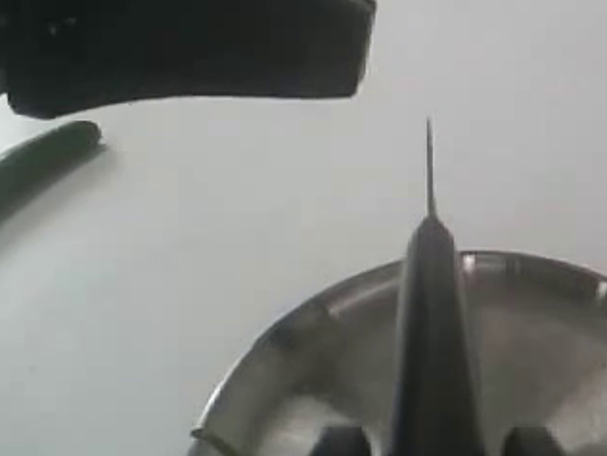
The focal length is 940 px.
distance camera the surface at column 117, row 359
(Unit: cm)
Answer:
approximately 50.8 cm
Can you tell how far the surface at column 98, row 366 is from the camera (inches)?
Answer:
approximately 19.9 in
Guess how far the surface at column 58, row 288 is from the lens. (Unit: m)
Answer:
approximately 0.554 m
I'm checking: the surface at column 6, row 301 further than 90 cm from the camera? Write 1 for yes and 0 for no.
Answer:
0
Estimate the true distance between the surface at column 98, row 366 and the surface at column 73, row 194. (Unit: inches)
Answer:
approximately 5.8 in
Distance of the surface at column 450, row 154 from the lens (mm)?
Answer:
approximately 605 mm
